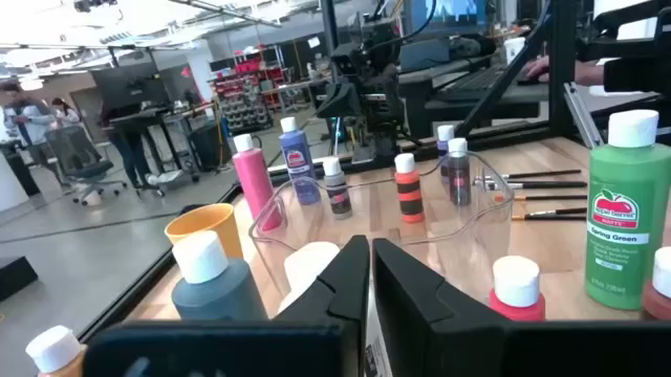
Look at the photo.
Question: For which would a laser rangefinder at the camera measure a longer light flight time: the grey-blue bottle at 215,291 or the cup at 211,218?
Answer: The cup

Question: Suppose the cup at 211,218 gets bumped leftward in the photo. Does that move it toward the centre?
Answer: No

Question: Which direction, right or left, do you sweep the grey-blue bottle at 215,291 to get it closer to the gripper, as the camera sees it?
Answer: Right

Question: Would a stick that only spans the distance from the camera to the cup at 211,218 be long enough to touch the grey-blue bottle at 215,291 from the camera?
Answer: Yes

